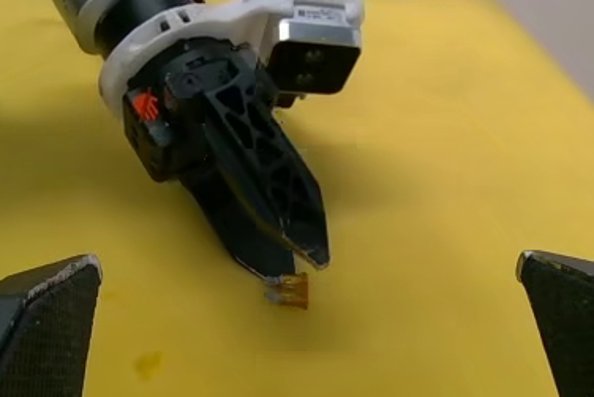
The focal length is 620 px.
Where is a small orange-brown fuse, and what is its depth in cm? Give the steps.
Pixel: (289, 288)
Edges: (266, 291), (307, 291)
Apparent size = 307 - 266 = 41 px
Physical size ~ 1.7 cm
Distance = focal length * physical size / apparent size = 620 * 1.7 / 41 = 25.7 cm
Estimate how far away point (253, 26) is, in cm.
25.2
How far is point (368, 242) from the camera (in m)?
0.285
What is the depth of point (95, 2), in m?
0.253
